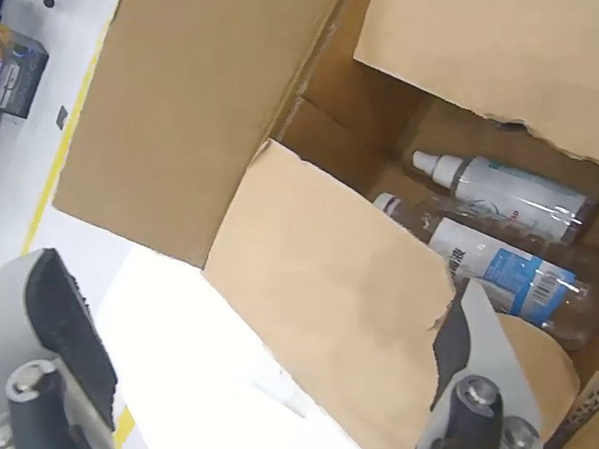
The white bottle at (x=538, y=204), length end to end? Around 14.3 centimeters.
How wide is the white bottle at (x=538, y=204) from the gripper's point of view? Around 3.9 centimeters.
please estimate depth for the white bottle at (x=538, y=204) Around 27.4 centimeters.
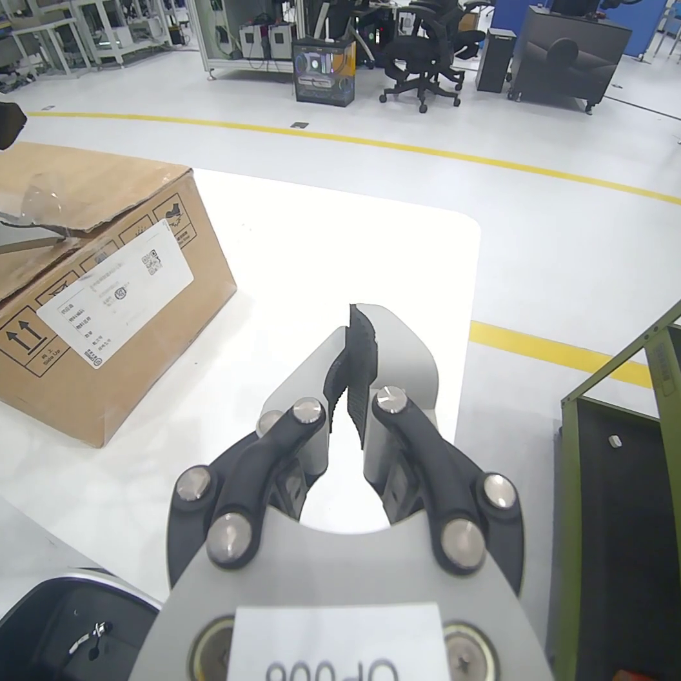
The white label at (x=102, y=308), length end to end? Around 12.8 centimeters.
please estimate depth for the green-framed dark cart Around 58.8 centimeters.
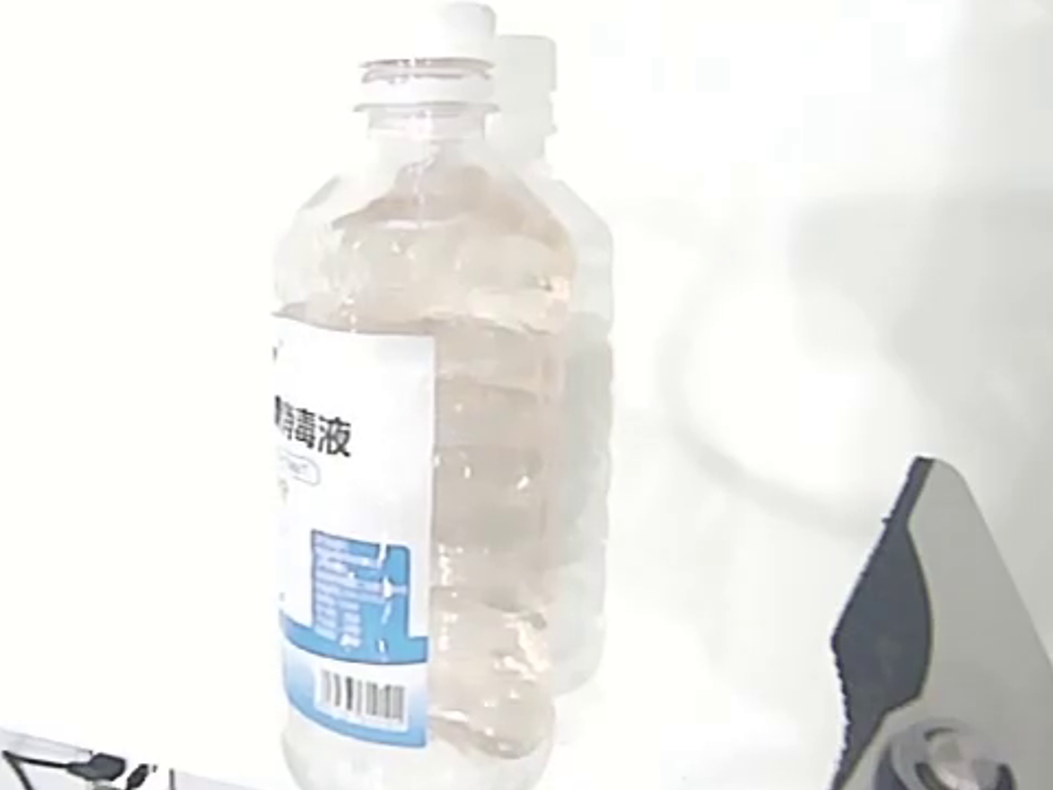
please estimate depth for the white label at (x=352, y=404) Around 21.0 centimeters.
